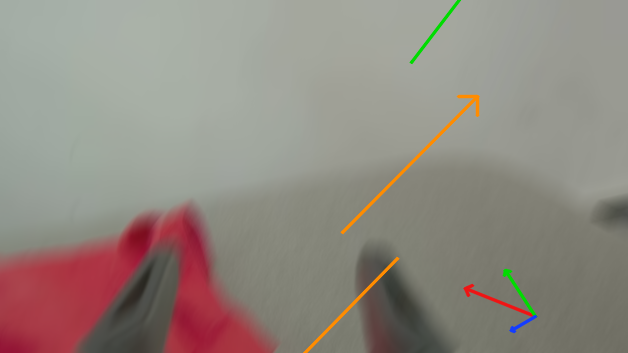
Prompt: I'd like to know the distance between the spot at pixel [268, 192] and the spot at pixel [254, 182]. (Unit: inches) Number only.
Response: 11.2

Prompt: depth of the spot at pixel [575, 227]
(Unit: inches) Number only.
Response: 13.8

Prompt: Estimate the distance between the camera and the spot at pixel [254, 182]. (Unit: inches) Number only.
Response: 27.9

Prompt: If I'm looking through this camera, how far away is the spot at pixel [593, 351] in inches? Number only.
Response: 9.2

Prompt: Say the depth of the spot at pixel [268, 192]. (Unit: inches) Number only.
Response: 16.9

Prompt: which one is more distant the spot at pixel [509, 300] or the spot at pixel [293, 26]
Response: spot at pixel [293, 26]

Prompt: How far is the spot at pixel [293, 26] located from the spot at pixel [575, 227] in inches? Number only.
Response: 16.9

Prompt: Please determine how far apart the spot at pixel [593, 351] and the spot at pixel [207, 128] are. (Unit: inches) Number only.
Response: 21.1

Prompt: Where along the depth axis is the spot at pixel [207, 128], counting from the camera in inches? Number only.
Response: 25.7

